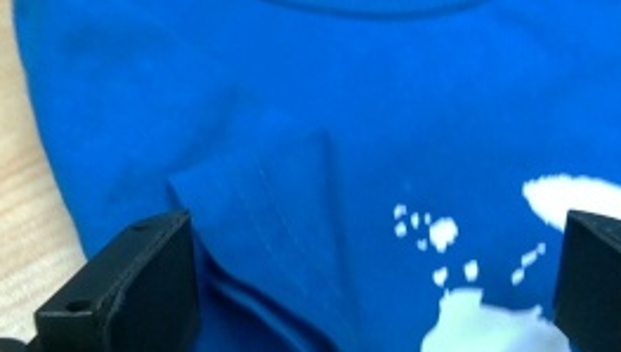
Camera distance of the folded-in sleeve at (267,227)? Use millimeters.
101 millimeters
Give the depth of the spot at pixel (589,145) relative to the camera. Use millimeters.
119 millimeters
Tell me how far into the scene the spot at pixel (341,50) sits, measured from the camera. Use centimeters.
14.0 centimeters
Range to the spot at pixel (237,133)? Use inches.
4.6 inches
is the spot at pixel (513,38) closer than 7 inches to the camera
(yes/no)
yes
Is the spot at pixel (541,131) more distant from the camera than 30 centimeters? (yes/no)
no
